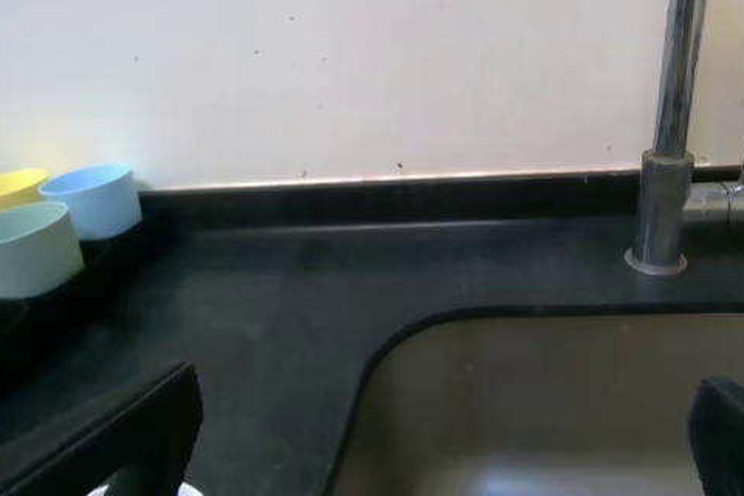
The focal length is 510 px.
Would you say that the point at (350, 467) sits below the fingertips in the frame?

Yes.

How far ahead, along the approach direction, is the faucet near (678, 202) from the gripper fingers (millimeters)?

Approximately 257 mm.

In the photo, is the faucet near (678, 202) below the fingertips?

No.

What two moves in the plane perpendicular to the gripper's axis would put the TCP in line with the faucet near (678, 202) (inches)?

6.3 in to the right; 3.4 in down.

